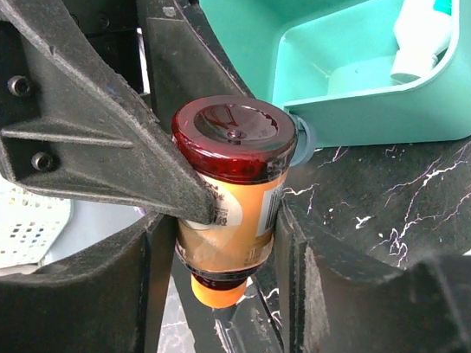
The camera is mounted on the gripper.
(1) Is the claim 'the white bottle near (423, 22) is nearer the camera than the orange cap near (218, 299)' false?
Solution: yes
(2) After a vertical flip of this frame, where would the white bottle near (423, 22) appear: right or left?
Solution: right
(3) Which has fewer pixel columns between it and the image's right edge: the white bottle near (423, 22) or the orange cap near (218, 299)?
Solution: the white bottle
